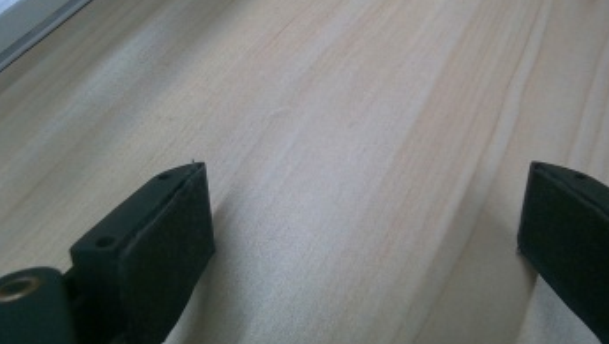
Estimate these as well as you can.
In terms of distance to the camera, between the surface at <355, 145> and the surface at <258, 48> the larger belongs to the surface at <258, 48>.
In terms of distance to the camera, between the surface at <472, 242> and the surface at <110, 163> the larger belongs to the surface at <110, 163>.
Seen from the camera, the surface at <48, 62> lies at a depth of 18.9 centimeters.
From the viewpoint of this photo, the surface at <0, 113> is 17.6 centimeters away.
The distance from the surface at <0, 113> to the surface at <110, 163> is 6.2 centimeters.
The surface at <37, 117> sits 17.4 centimeters from the camera.
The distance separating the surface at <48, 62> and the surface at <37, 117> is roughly 3.3 centimeters.
